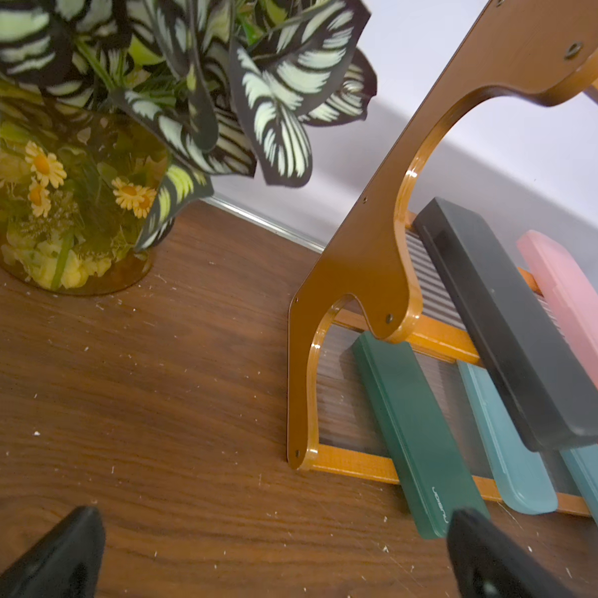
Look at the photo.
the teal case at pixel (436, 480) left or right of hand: Right.
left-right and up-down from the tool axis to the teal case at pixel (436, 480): Right 0.136 m / down 0.167 m.
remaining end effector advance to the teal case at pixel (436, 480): 0.149 m.
